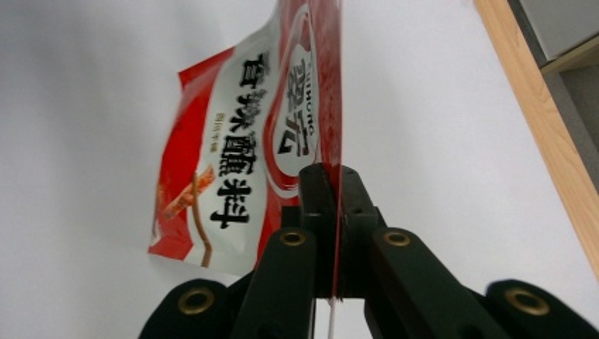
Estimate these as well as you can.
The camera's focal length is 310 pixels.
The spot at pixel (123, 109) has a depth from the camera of 9.6 inches.
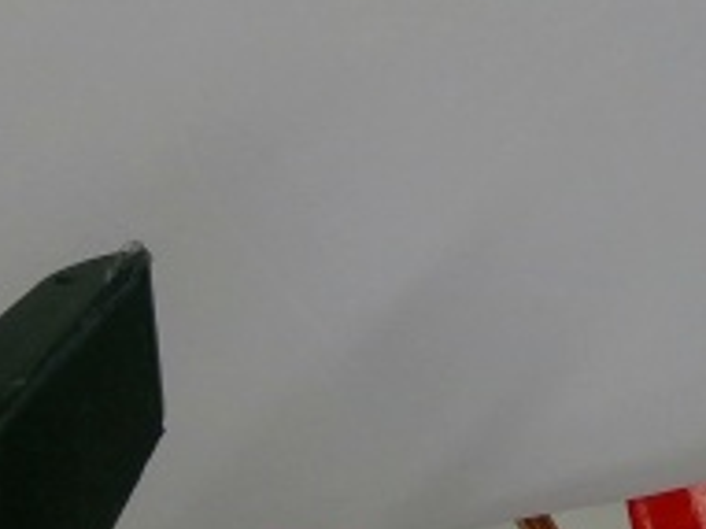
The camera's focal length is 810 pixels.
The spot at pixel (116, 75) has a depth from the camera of 10.5 inches.
